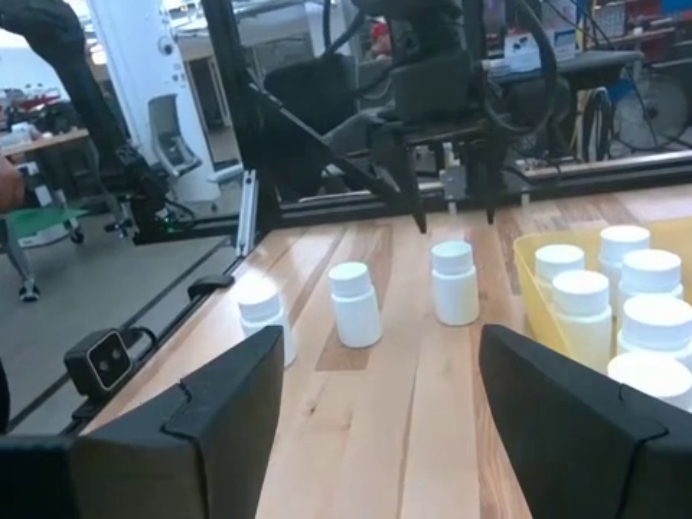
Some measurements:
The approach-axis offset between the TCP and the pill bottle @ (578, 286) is 19.4 centimeters.
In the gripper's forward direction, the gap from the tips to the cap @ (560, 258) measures 24.1 centimeters.
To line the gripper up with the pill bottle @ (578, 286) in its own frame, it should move 15.0 centimeters right and 7.0 centimeters down.
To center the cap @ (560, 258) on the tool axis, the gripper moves 15.8 centimeters right and 6.7 centimeters down.
